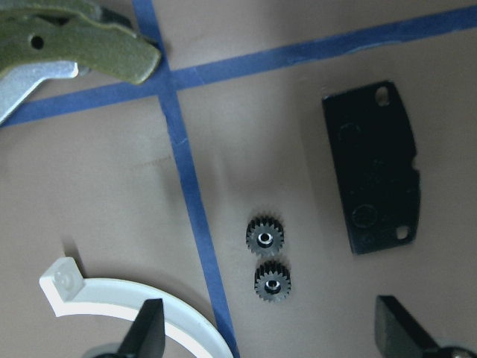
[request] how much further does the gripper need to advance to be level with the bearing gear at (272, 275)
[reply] Roughly 0.045 metres ahead of the tips.
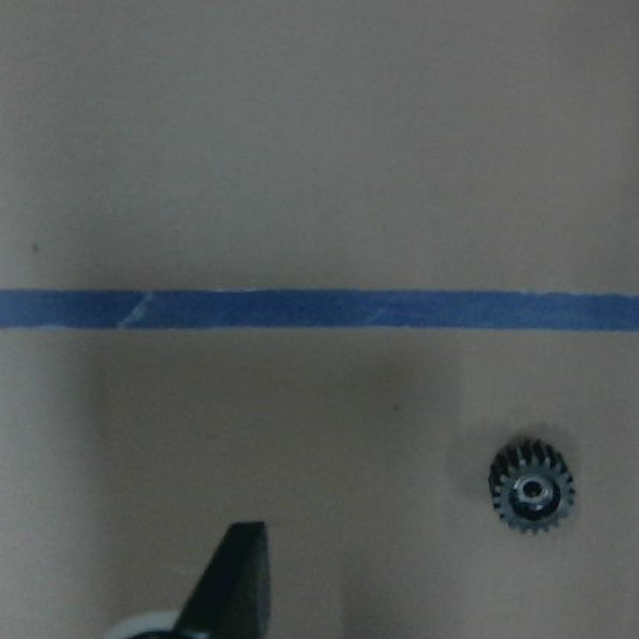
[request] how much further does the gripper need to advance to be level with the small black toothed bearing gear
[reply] Roughly 0.021 metres ahead of the tips.
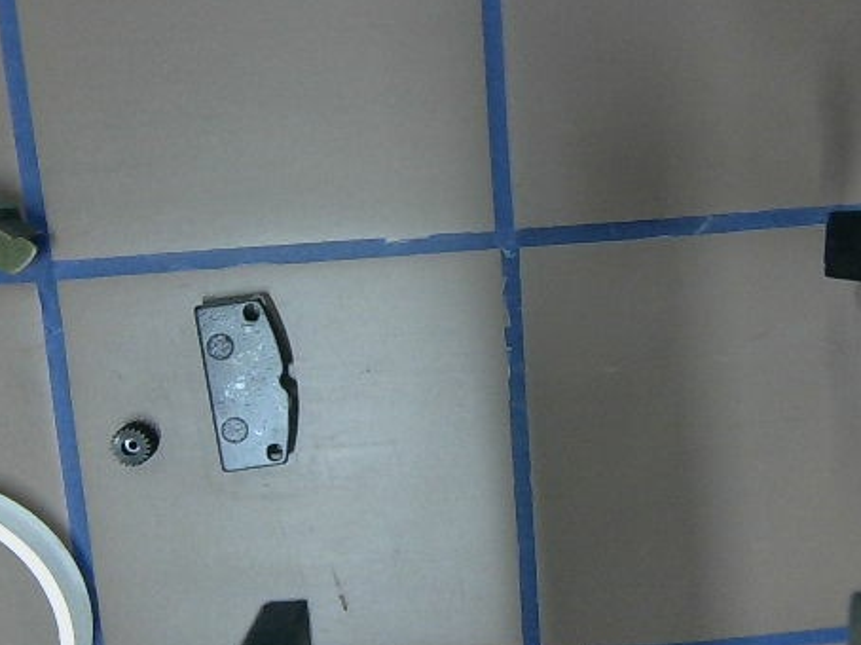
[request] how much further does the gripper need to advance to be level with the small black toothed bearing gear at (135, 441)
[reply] Roughly 0.293 metres ahead of the tips.
